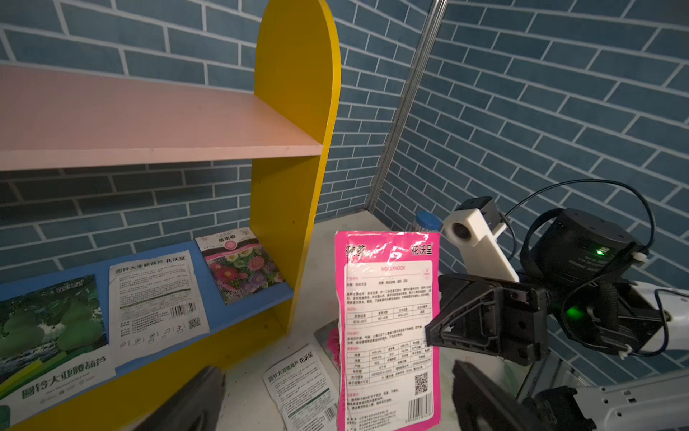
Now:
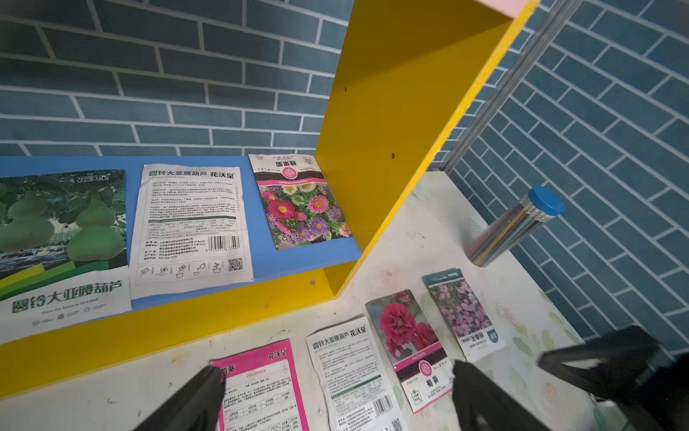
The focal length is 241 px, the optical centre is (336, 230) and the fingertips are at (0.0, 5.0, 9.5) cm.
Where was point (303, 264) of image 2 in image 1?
[248, 310]
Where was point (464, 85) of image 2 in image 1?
[312, 183]
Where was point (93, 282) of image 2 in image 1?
[83, 362]
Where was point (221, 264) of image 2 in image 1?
[182, 326]
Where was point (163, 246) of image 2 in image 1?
[134, 323]
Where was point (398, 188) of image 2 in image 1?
[301, 242]
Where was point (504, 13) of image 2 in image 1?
[312, 154]
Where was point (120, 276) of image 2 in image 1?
[103, 353]
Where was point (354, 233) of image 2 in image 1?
[286, 278]
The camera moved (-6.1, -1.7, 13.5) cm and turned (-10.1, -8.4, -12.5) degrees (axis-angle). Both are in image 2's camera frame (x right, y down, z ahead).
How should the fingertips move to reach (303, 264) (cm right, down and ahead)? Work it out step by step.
In image 1: (248, 310)
Lens distortion: small
With the camera's turn undone = (248, 310) rotated by (10.1, 8.4, 12.5) degrees = (279, 247)
Parallax in x = 279 − 303 = -24 px
Pixels from centre = 279 − 336 = -57 px
Depth = (focal length × move right − pixels from centre × move ahead) / parallax = (241 × (-6.1) − (-57) × 13.5) / (-24) = (-1470.1 − (-769.5)) / (-24) = -700.6 / (-24) = 29.2 cm
Right of the camera ≈ -4.0 cm
Down from the camera ≈ 3.8 cm
Offset = (right, down, depth) − fingertips = (-4.0, 3.8, 29.2) − (0.0, 5.0, 9.5) = (-4.0, -1.2, 19.7) cm
Between the fingers? no
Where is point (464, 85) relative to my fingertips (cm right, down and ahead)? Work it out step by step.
In image 1: (312, 183)
Lens distortion: small
With the camera's turn undone = (312, 183) rotated by (10.1, 8.4, 12.5) degrees = (363, 137)
Parallax in x = 363 − 464 = -101 px
Pixels from centre = 363 − 336 = 27 px
Depth = (focal length × move right − pixels from centre × move ahead) / parallax = (241 × (-6.1) − 27 × 13.5) / (-101) = (-1470.1 − 364.5) / (-101) = -1834.6 / (-101) = 18.2 cm
Right of the camera ≈ 9.7 cm
Down from the camera ≈ -10.3 cm
Offset = (right, down, depth) − fingertips = (9.7, -10.3, 18.2) − (0.0, 5.0, 9.5) = (9.7, -15.3, 8.7) cm
Between the fingers? no
